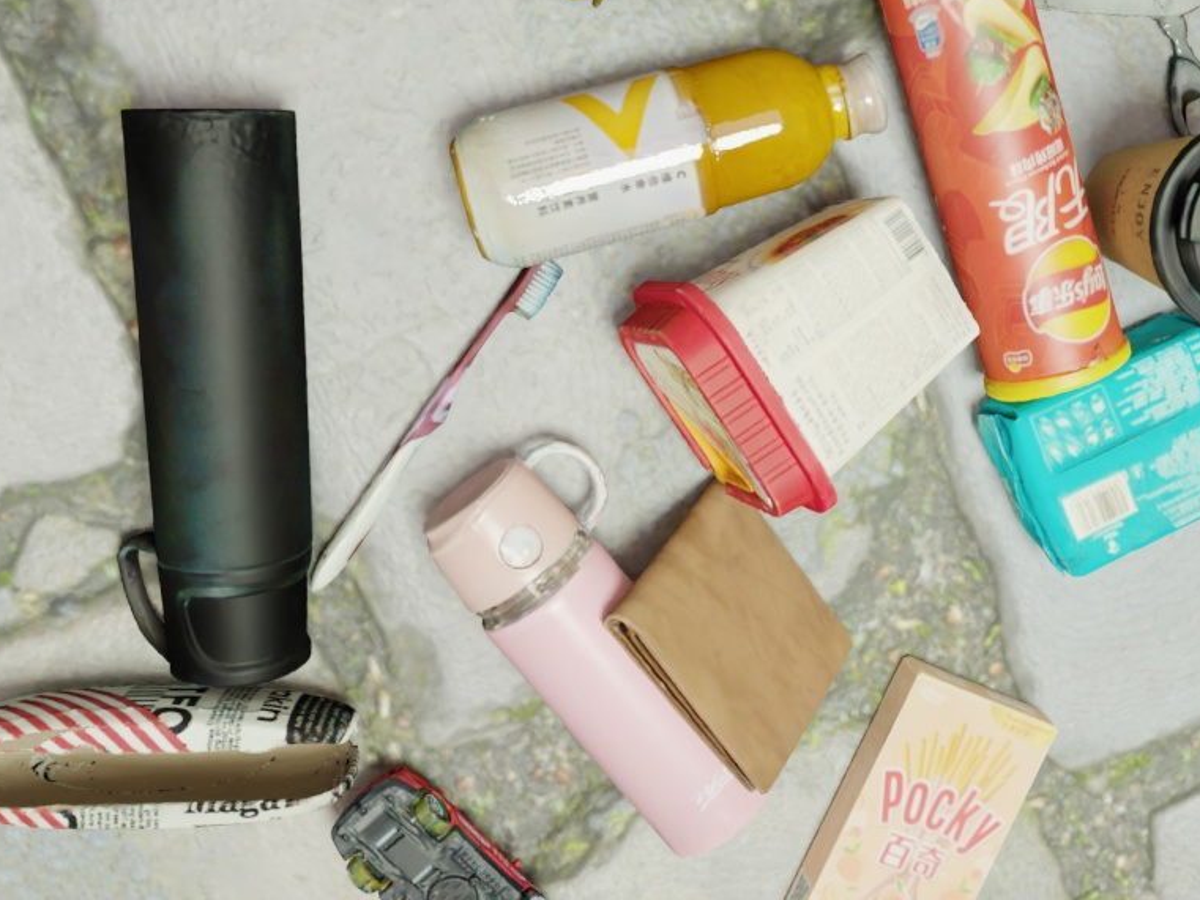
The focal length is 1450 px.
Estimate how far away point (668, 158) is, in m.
0.604
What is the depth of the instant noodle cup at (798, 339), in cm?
64.7
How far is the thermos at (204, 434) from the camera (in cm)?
61.8
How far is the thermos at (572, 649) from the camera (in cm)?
67.3
